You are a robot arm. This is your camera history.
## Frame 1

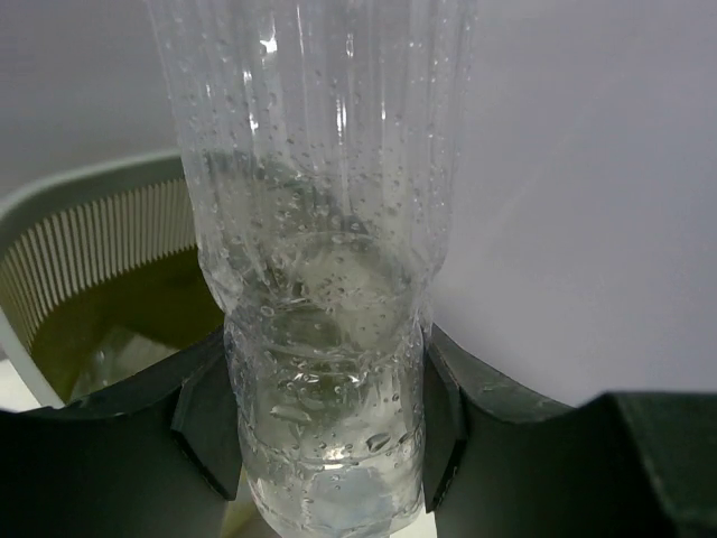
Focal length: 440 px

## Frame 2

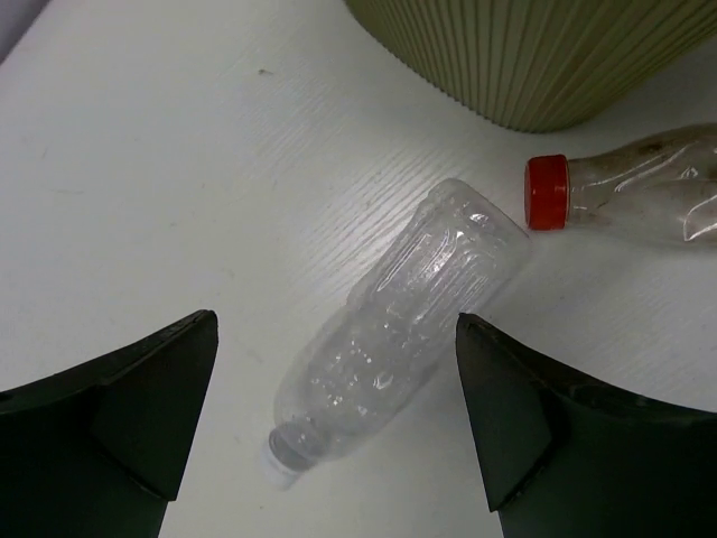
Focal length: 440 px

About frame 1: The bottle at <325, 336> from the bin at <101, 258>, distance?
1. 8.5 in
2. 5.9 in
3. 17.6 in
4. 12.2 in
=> 4.
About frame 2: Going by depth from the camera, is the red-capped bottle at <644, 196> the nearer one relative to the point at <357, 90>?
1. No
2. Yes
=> 2.
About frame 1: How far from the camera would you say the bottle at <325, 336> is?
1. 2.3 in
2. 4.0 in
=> 2.
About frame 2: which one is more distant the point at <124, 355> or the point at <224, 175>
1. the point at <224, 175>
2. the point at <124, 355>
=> 1.
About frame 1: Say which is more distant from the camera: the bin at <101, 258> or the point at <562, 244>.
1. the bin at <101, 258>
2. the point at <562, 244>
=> 2.
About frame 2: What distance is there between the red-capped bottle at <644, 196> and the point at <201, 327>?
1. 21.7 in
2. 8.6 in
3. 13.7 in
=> 2.
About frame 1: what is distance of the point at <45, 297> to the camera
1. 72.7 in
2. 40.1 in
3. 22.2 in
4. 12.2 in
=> 4.
